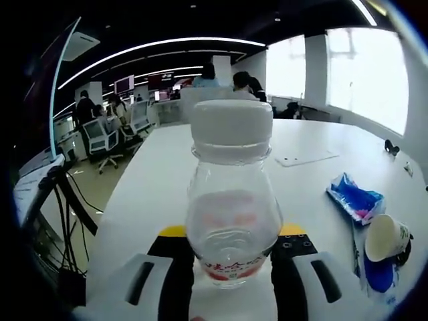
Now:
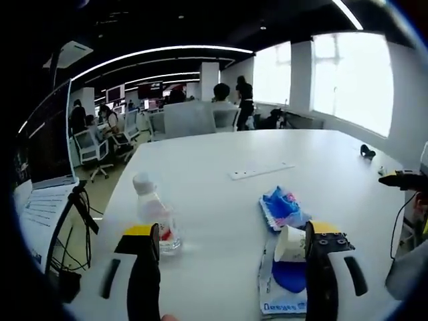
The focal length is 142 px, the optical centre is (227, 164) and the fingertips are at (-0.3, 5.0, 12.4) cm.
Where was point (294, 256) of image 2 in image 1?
[397, 249]
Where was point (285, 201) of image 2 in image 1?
[360, 190]
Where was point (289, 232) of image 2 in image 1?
[394, 222]
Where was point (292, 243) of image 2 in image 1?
[397, 235]
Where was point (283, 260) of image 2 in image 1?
[388, 255]
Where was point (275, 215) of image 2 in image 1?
[352, 206]
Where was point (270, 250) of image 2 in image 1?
[360, 249]
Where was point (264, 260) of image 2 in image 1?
[358, 262]
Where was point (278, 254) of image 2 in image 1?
[381, 249]
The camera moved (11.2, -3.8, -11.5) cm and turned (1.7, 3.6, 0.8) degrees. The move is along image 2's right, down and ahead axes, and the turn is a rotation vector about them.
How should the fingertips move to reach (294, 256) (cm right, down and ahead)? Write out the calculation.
In image 1: (397, 249)
Lens distortion: too large to triangulate
Depth by eye ≈ 17.6 cm
Right of the camera ≈ 10.8 cm
Down from the camera ≈ 14.9 cm
From the fingertips = (right, down, depth) - fingertips = (10.8, 14.9, 17.6) - (-0.3, 5.0, 12.4) = (11.1, 9.9, 5.2) cm
Would the fingertips close on that exact spot? no
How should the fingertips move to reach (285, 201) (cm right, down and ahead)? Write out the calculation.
In image 1: (360, 190)
Lens distortion: too large to triangulate
Depth by eye ≈ 30.7 cm
Right of the camera ≈ 13.5 cm
Down from the camera ≈ 8.6 cm
From the fingertips = (right, down, depth) - fingertips = (13.5, 8.6, 30.7) - (-0.3, 5.0, 12.4) = (13.8, 3.6, 18.3) cm
Would the fingertips close on that exact spot? no
